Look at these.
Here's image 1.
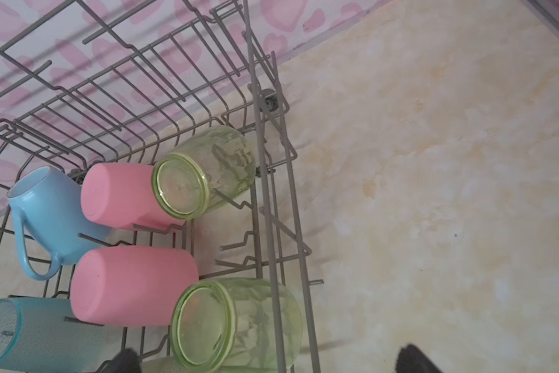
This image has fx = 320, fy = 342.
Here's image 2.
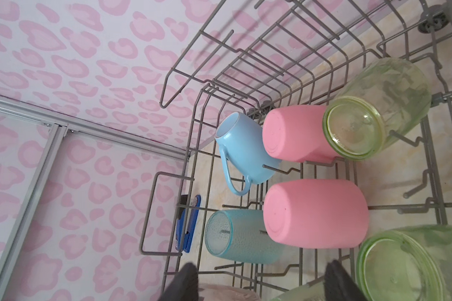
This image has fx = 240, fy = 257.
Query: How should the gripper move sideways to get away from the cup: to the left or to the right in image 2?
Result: left
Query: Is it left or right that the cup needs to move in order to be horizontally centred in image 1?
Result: right
